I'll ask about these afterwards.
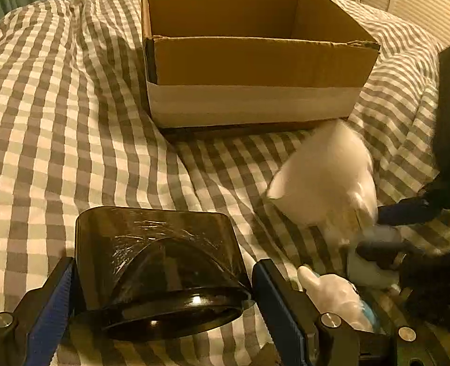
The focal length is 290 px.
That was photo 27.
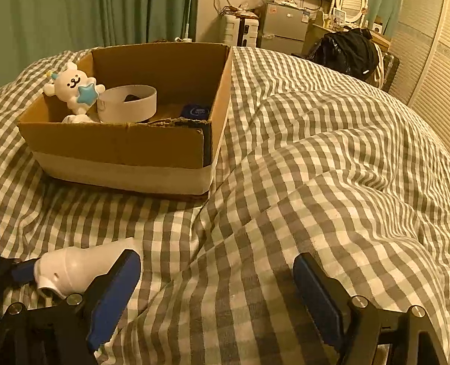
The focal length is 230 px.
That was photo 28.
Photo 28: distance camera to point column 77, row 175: 216 mm
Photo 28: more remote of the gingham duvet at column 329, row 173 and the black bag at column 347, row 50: the black bag
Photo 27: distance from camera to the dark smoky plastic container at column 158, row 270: 90 mm
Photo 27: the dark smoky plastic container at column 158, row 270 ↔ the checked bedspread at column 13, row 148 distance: 121 mm
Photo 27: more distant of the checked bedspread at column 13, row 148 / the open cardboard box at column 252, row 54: the open cardboard box
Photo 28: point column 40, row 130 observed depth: 165 mm
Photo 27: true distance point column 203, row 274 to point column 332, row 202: 117 mm
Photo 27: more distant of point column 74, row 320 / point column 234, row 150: point column 234, row 150
